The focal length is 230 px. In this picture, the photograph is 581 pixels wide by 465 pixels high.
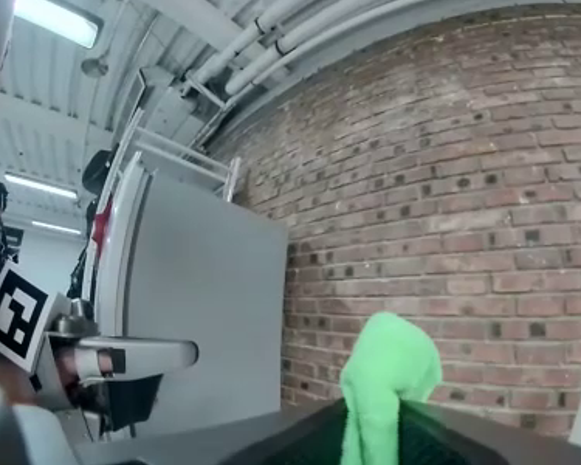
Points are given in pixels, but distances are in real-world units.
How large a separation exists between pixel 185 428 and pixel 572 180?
4.048 ft

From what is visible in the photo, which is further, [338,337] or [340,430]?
[338,337]

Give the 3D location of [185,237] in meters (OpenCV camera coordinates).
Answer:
(-0.282, 0.008, 0.653)

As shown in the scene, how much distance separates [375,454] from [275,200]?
44.92 inches

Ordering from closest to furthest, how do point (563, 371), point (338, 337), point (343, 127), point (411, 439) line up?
1. point (411, 439)
2. point (563, 371)
3. point (338, 337)
4. point (343, 127)

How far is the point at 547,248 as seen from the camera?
0.339 metres

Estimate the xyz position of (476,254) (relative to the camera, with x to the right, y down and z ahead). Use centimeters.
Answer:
(46.6, 4.0, 47.0)

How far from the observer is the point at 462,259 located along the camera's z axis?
0.493 metres

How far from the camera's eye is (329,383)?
0.680 metres

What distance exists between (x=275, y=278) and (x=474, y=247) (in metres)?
0.652

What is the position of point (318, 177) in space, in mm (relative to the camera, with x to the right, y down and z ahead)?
(110, -232, 1003)

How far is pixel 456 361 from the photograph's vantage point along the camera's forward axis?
419 millimetres

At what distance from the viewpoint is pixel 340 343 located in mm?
693

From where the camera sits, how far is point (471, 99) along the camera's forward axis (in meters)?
0.611

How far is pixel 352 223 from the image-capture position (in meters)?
0.795

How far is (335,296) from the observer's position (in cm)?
75.8

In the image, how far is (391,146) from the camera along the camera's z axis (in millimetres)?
783

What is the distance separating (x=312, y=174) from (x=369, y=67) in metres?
0.632

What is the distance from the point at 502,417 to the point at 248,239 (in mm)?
894

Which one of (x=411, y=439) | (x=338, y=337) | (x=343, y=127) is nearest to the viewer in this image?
(x=411, y=439)

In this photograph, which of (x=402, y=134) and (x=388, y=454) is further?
(x=402, y=134)

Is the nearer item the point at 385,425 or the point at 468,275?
the point at 385,425

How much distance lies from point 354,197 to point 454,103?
0.498m
